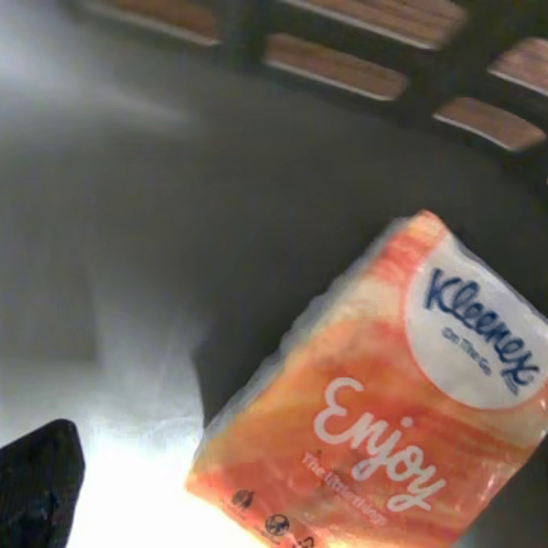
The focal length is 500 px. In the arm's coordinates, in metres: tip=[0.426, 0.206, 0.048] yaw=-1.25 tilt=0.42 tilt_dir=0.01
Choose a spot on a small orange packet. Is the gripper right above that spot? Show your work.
Small orange packet: at (385, 423)
Where the gripper would land: (307, 449)
Gap right in the image ≈ 0.014 m
Gap up in the image ≈ 0.007 m
Image right, in the arm's axes = (cos(yaw), sin(yaw)) = (cos(-1.25), sin(-1.25)) = (0.315, -0.949)
Image up, in the arm's axes = (-sin(yaw), cos(yaw)) = (0.949, 0.315)
Move = gap right × image right + gap up × image up = 0.014 × (0.315, -0.949) + 0.007 × (0.949, 0.315) = (0.011, -0.011) m
New position = tip + move = (0.426, 0.206) + (0.011, -0.011) = (0.437, 0.195) m
Distance to move = √(0.011² + (-0.011)²) = 0.016 m
Lined up (within 0.02 m)? 0.016 < 0.02, so yes
